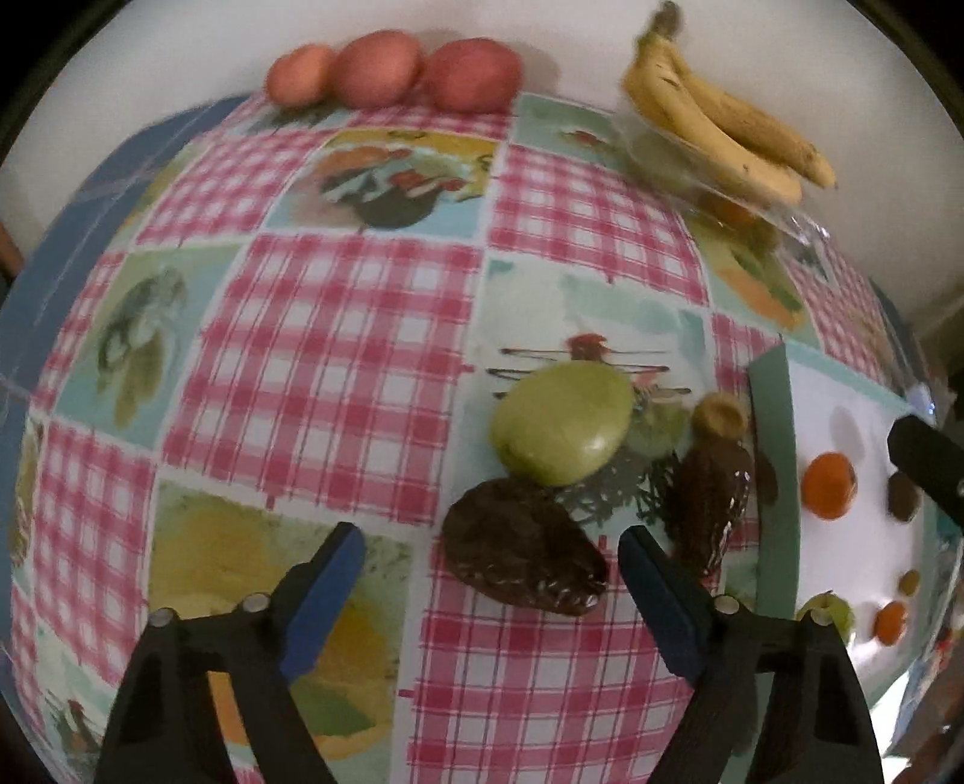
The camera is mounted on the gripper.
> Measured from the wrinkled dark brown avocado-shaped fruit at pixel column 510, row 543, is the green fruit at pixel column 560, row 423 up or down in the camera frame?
up
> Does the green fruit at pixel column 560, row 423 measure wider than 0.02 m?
yes
